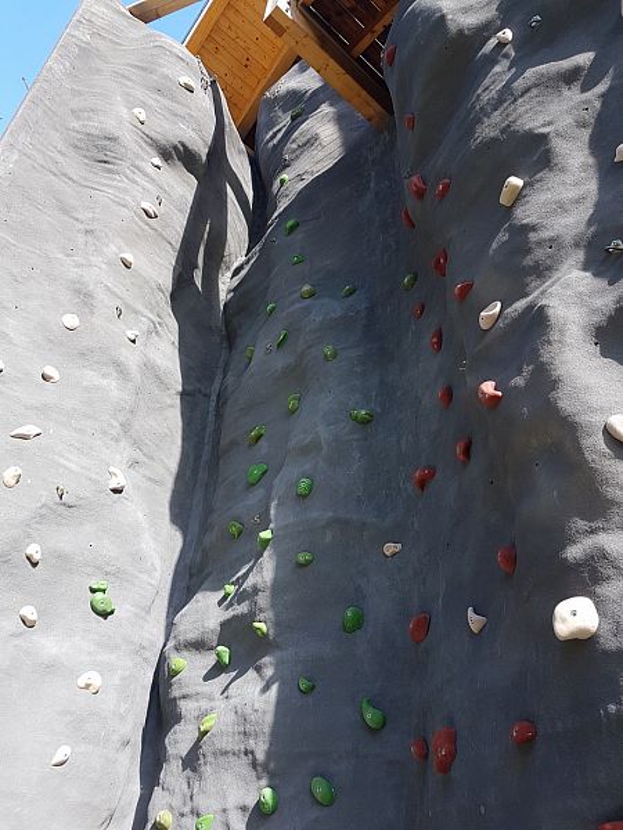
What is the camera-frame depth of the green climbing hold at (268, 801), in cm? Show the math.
Opposite edges: (267, 786), (267, 816)
Physical size across the view: about 6.5 cm
Size in pixels = 816 - 786 = 30 px
Focal length: about 890 px
Distance = focal length * physical size / size in pixels = 890 * 6.5 / 30 = 192.8 cm
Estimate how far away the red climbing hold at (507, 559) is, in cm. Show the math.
Opposite edges: (507, 545), (507, 575)
Physical size across the view: about 5.8 cm
Size in pixels = 575 - 545 = 30 px
Distance = focal length * physical size / size in pixels = 890 * 5.8 / 30 = 172.1 cm
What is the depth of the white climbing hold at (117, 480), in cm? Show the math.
Opposite edges: (116, 467), (116, 493)
Physical size across the view: about 7.7 cm
Size in pixels = 493 - 467 = 26 px
Distance = focal length * physical size / size in pixels = 890 * 7.7 / 26 = 263.6 cm
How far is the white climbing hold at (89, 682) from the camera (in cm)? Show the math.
Opposite edges: (76, 682), (102, 682)
Physical size across the view: about 6.3 cm
Size in pixels = 102 - 76 = 26 px
Distance = focal length * physical size / size in pixels = 890 * 6.3 / 26 = 215.7 cm
